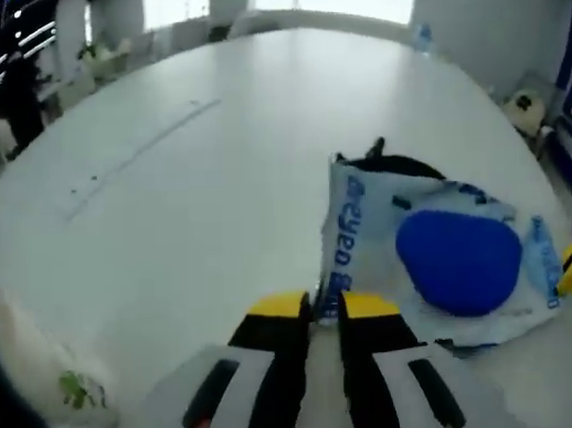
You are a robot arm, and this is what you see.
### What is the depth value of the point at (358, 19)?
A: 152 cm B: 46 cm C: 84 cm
A

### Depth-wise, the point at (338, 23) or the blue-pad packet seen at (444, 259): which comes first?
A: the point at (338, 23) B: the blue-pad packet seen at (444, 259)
B

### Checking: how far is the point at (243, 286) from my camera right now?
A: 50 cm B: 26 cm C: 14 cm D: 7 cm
C

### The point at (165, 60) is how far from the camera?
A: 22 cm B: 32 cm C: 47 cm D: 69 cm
D

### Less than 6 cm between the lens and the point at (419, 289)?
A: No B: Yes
A

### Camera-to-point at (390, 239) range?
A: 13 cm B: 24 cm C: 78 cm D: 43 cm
A

